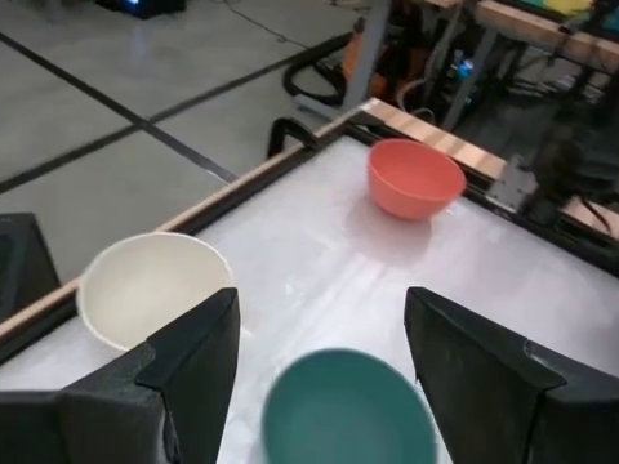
Question: Which of pixel (227, 57) and pixel (311, 21) is at the front, depth-wise?
Answer: Pixel (227, 57) is closer to the camera.

Question: I'm wondering how far pixel (187, 70) is from pixel (227, 57). Roughly is fine.
Answer: 0.4 meters or so.

Question: what is distance of pixel (185, 38) to the camera
Roughly is fine.
Answer: 3.2 meters, roughly.

